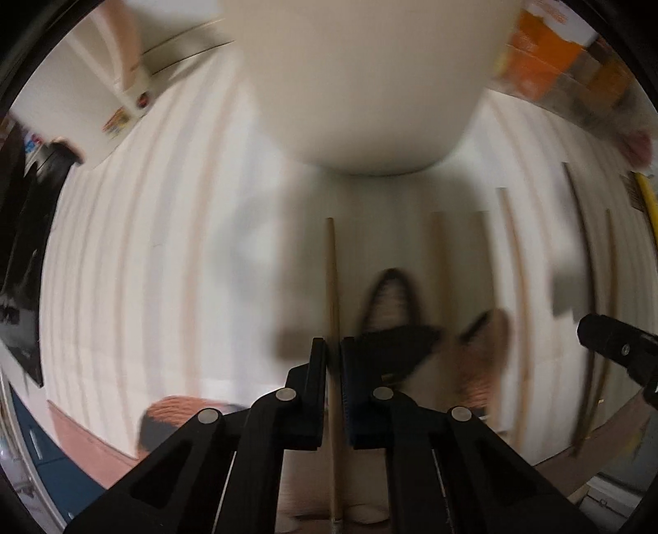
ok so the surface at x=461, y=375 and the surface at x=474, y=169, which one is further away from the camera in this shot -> The surface at x=474, y=169
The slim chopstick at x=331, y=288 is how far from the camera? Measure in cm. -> Around 14 cm
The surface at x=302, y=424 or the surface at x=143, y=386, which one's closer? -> The surface at x=302, y=424
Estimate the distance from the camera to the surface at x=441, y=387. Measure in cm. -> Around 12 cm
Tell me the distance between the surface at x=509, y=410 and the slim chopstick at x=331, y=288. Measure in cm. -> Around 14 cm
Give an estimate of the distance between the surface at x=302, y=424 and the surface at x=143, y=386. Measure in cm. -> Around 15 cm
